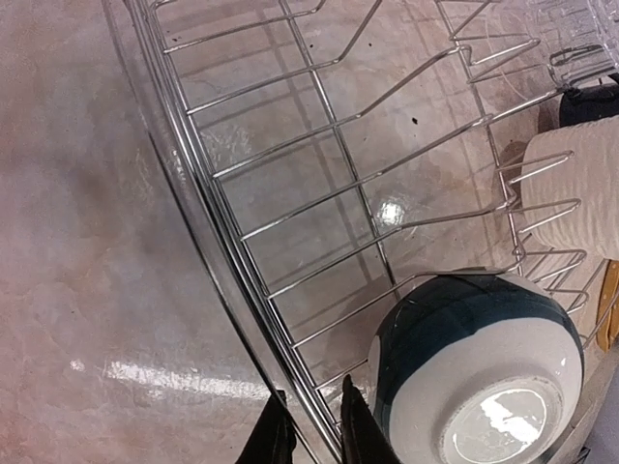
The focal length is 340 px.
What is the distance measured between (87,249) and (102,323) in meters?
0.04

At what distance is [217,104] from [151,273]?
0.09 meters

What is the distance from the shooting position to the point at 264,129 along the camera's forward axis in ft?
0.57

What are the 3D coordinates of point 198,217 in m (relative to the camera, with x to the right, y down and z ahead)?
(-0.056, -0.007, 0.166)

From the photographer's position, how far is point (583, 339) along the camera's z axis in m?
0.35

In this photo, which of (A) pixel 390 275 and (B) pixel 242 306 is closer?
(B) pixel 242 306

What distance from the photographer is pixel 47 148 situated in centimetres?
13.4

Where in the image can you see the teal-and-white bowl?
(478,381)

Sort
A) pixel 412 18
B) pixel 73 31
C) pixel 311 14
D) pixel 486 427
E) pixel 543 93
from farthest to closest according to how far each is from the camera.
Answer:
pixel 543 93 → pixel 412 18 → pixel 311 14 → pixel 73 31 → pixel 486 427

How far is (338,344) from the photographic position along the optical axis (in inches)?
7.91

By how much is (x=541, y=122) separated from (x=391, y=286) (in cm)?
22.6

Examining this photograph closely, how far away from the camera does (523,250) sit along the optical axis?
262 millimetres

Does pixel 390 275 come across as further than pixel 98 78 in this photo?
Yes

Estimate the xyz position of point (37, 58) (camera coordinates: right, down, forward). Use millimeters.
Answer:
(-147, -93, 125)

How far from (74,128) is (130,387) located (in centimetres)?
14.1

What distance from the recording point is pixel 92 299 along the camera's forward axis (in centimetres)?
14.9

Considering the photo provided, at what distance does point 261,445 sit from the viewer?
2.54 inches

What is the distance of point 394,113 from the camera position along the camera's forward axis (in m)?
0.20
